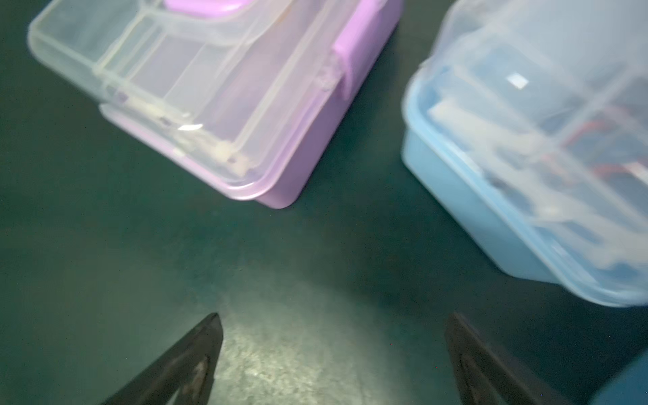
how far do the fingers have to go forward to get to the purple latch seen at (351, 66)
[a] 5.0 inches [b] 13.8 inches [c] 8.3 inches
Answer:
a
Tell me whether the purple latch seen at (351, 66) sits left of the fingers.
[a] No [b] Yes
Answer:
a
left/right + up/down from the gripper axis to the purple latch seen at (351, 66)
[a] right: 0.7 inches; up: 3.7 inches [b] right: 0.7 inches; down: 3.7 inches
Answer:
a
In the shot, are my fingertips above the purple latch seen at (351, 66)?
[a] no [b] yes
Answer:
a
